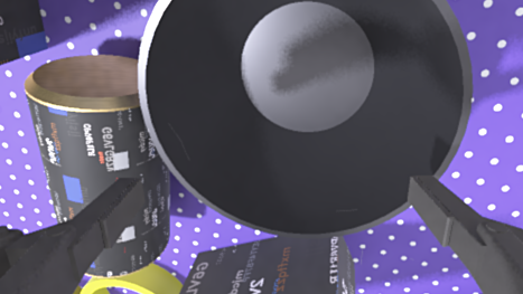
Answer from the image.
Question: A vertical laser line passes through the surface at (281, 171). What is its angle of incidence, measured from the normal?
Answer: 61 degrees

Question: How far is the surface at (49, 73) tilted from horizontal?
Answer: 90 degrees

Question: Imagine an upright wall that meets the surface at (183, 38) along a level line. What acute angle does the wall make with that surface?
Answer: 20 degrees

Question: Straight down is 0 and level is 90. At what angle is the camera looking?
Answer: 32 degrees

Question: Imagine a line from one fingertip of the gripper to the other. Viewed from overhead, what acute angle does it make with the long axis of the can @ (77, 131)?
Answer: 81 degrees

